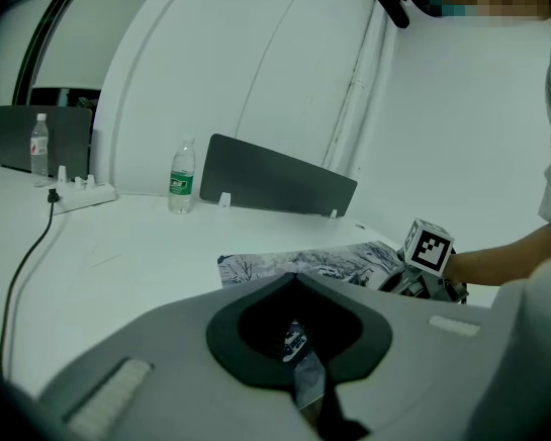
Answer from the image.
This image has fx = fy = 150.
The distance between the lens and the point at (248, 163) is 52.6 cm.
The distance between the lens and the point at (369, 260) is 49.0 cm.
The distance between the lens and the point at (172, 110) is 42.6 cm.
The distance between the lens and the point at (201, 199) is 57.1 cm.
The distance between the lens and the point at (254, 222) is 54.2 cm.
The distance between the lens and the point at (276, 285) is 9.4 cm.
